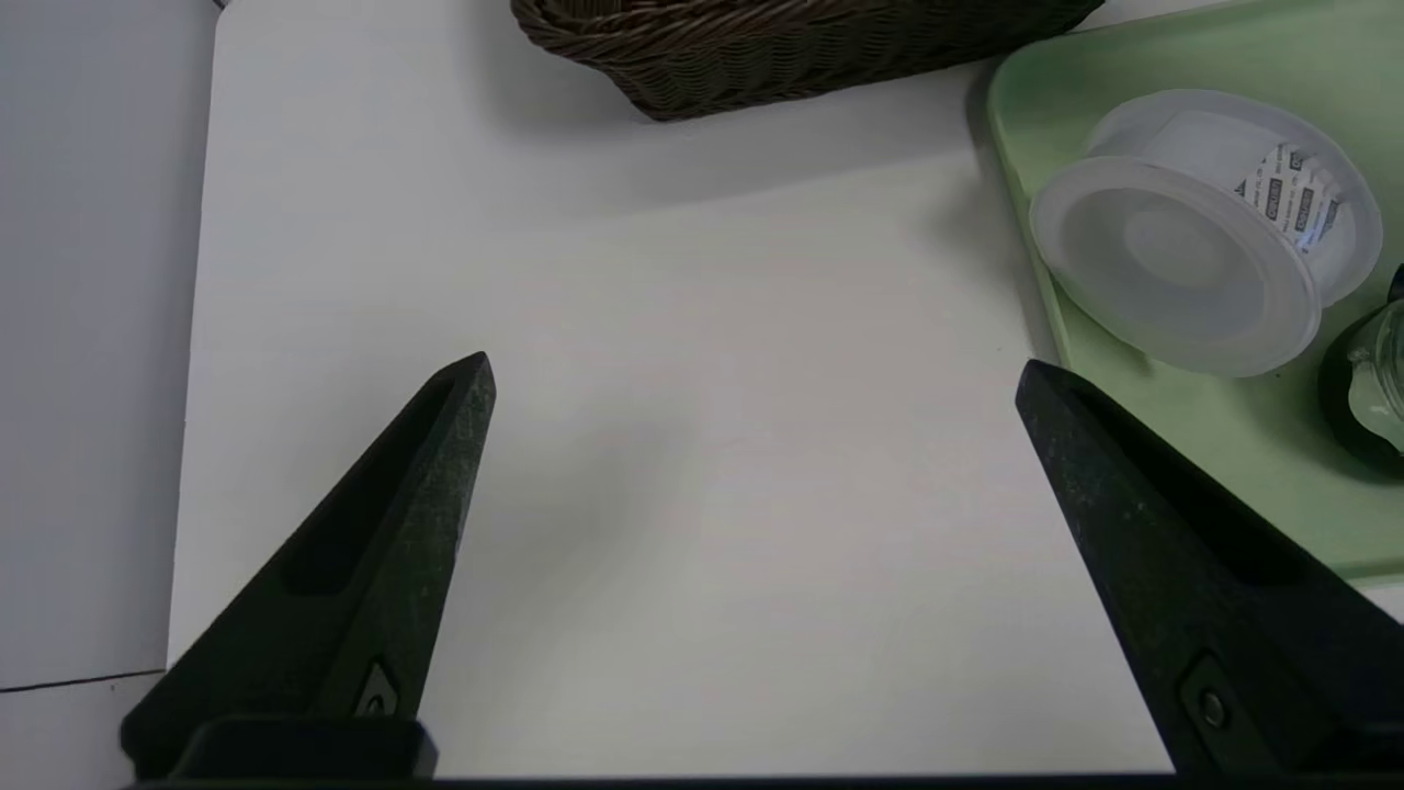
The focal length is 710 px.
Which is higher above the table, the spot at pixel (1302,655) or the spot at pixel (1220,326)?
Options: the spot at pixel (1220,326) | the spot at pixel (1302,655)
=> the spot at pixel (1302,655)
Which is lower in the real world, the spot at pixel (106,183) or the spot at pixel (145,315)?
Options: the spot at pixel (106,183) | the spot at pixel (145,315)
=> the spot at pixel (145,315)
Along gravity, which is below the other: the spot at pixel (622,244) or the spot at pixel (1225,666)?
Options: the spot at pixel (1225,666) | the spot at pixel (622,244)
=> the spot at pixel (622,244)
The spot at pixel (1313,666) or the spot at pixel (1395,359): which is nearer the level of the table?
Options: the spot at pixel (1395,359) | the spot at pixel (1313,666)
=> the spot at pixel (1395,359)
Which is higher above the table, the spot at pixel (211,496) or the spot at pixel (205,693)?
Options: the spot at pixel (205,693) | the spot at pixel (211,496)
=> the spot at pixel (205,693)
